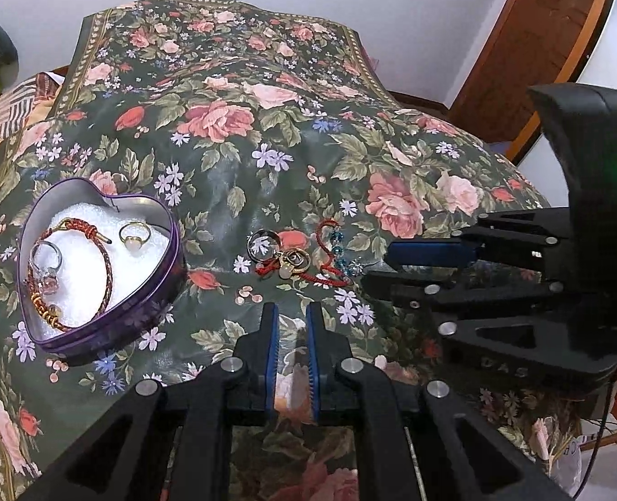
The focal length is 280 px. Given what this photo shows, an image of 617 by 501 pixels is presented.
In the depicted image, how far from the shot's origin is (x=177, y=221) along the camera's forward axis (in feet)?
0.548

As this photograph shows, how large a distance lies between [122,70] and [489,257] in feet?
1.844

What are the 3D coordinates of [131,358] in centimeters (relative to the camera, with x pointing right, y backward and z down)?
(-9.1, -11.6, 5.7)

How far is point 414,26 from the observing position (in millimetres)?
1269

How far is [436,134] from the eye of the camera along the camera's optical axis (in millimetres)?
264

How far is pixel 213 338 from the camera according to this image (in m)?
0.134

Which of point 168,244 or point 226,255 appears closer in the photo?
point 168,244

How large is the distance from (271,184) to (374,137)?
0.112 meters

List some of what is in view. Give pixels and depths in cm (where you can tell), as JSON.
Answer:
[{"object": "red braided bracelet", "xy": [105, 267]}, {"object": "purple heart-shaped tin", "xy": [167, 286], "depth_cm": 12.8}, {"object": "gold ring", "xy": [133, 235]}, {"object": "silver ring", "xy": [47, 262]}, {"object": "wooden door", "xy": [542, 40]}, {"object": "floral bedspread", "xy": [294, 131], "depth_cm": 21.2}]

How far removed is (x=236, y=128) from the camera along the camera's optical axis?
19.2cm

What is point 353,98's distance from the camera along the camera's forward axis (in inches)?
20.41

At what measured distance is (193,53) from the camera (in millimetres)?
409

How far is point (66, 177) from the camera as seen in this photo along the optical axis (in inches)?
6.10

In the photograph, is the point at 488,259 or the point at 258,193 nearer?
the point at 488,259

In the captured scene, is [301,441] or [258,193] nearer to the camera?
[301,441]

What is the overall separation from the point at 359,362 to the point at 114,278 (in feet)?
0.391

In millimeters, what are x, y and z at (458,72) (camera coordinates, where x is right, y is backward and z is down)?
(1249, -1681, -1432)

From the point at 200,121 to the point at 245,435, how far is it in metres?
0.214
